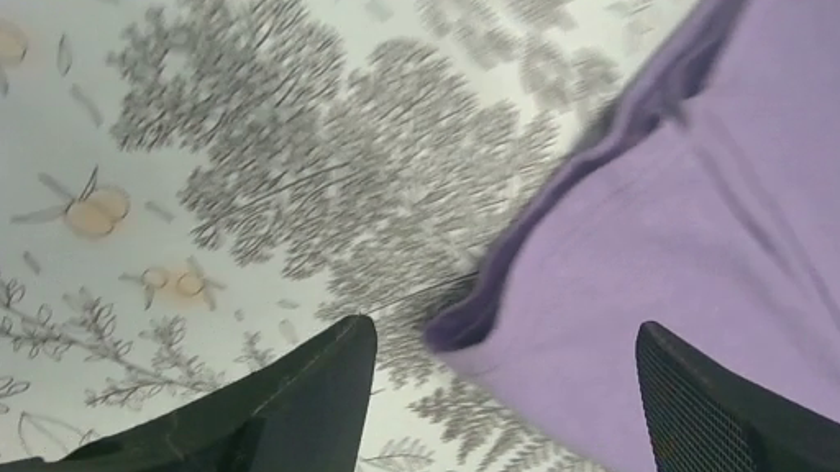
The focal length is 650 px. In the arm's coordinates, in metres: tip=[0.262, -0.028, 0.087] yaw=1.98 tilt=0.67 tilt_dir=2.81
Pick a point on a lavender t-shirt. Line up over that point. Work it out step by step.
Lavender t-shirt: at (778, 205)
Going straight down, the gripper lands at: (400, 239)
Offset right in the picture ≈ 0.167 m
Offset up in the picture ≈ -0.012 m, ignoring height (the point only appears above the landing spot because of the viewpoint)
Picture right, in the arm's axes = (cos(yaw), sin(yaw)) = (cos(1.98), sin(1.98)) = (-0.398, 0.917)
Picture up, in the arm's axes = (-sin(yaw), cos(yaw)) = (-0.917, -0.398)
Move = offset right × picture right + offset up × picture up = 0.167 × (-0.398, 0.917) + (-0.012) × (-0.917, -0.398) = (-0.055, 0.158) m
Target = tip + move = (0.262, -0.028) + (-0.055, 0.158) = (0.207, 0.130) m
Length of the move = √((-0.055)² + 0.158²) = 0.167 m
Lined up before moving (within 0.02 m)? 0.167 ≥ 0.02, so no
